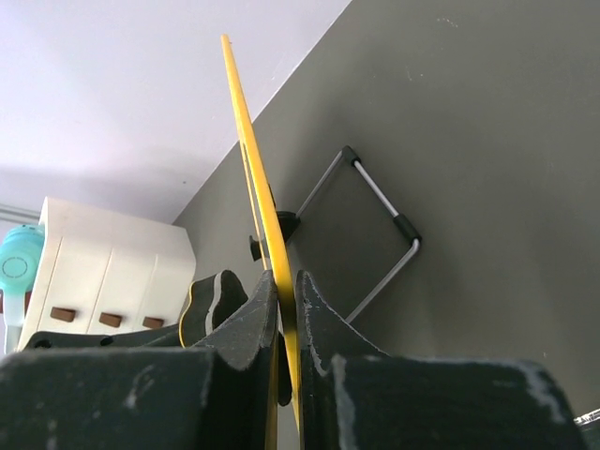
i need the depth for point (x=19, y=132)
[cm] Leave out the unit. 65.7
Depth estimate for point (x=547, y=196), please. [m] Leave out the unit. 0.202
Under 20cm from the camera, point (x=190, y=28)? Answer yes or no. no
